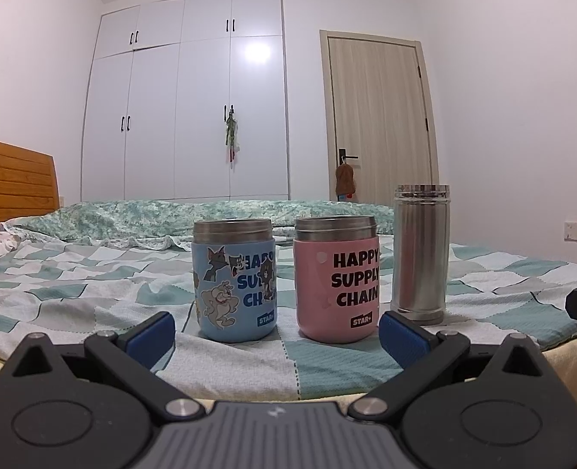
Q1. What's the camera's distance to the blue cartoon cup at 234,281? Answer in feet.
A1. about 0.9 feet

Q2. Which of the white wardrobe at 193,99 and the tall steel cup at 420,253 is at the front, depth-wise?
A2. the tall steel cup

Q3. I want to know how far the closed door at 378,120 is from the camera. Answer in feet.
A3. about 7.8 feet

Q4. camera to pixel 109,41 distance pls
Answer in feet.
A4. about 7.2 feet

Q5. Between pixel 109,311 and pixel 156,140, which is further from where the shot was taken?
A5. pixel 156,140

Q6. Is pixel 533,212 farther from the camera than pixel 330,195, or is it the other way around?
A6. pixel 330,195

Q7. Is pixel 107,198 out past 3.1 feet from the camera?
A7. yes

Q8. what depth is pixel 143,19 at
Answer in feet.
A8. about 7.2 feet

